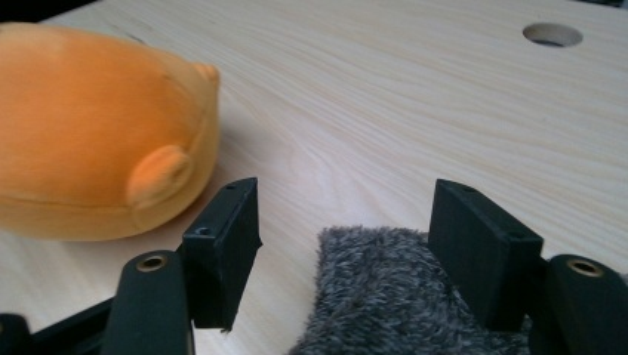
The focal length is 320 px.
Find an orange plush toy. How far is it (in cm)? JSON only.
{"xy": [110, 105], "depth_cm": 14.0}
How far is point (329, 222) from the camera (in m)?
0.190
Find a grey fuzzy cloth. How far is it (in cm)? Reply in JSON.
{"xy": [391, 309], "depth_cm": 13.0}
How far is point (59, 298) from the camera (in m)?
0.174
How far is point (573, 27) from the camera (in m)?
0.307
